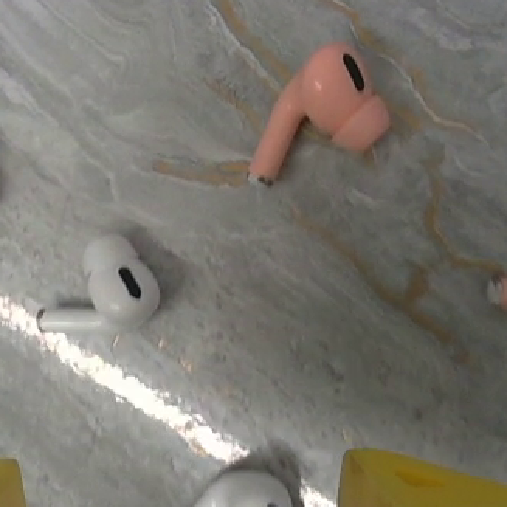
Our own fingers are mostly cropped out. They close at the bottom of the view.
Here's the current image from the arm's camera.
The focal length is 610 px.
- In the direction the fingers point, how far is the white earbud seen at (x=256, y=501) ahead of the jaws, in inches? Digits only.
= 0.9
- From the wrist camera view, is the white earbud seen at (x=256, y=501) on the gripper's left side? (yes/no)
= no
